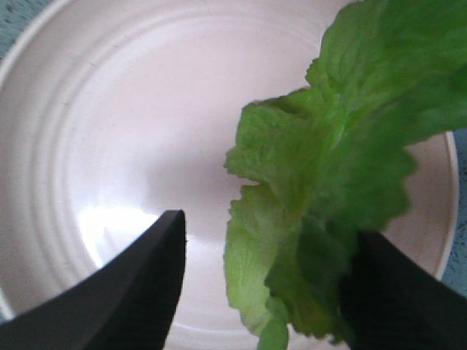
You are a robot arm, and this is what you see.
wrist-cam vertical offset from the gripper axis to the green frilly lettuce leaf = Up: 5.4 cm.
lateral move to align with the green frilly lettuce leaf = Right: 4.0 cm.
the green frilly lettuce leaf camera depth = 10.1 cm.
